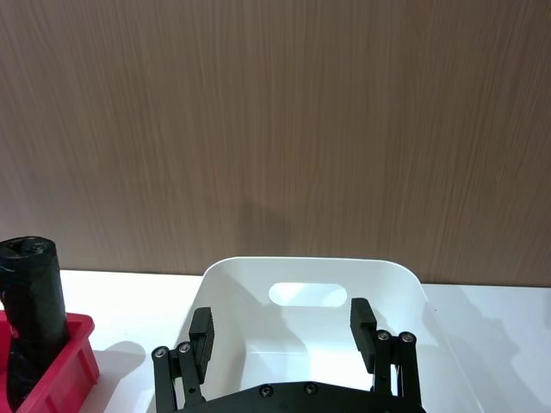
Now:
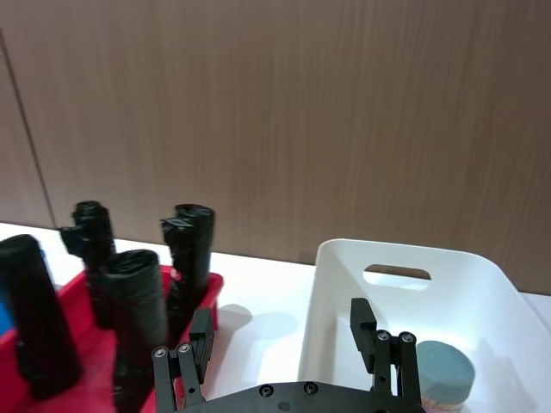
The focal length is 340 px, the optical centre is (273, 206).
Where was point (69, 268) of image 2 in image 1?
out of view
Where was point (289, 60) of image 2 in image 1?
[158, 36]
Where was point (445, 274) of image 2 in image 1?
[361, 285]
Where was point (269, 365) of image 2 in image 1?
out of view
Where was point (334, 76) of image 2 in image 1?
[216, 53]
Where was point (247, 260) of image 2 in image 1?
[154, 278]
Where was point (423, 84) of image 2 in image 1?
[322, 58]
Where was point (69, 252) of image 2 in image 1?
out of view
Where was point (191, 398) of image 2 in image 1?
on the gripper
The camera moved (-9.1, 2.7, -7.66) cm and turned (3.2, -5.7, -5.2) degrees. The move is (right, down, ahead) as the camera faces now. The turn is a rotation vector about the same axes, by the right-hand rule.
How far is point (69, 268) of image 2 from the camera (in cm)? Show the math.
Match in image 1: out of view, so can't triangulate
Depth by eye ~ 55.6 cm
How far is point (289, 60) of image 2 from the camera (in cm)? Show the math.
Match in image 1: (158, 36)
Lens distortion: small
Without the rotation = (158, 36) rotated by (-3.2, 5.7, 5.2) degrees = (211, 55)
Parallax in x = 211 - 289 = -78 px
Pixels from centre = 211 - 273 = -62 px
Depth = (focal length * move right - pixels from centre * move ahead) / parallax = (340 * (-9.1) - (-62) * (-7.66)) / (-78) = (-3094 - 474.92) / (-78) = -3568.92 / (-78) = 45.8 cm
